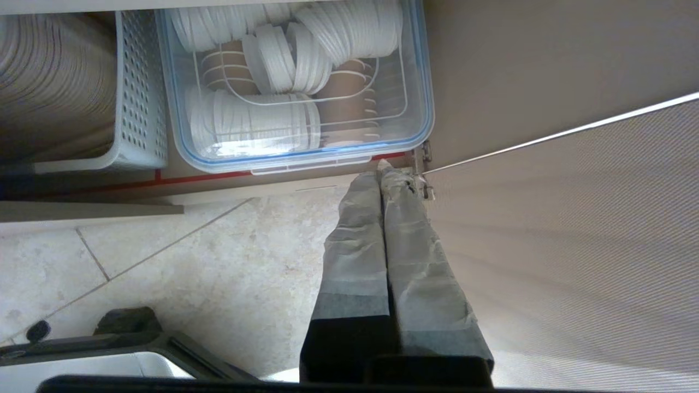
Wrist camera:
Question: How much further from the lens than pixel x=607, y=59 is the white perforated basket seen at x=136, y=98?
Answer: 24.9 cm

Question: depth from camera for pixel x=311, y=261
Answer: 70.9 cm

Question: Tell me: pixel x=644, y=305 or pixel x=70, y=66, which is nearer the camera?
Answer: pixel x=644, y=305

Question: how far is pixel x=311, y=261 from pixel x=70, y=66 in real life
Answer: 48.6 cm

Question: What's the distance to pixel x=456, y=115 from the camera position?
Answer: 41.7 cm

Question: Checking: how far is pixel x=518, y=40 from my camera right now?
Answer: 28.7 cm

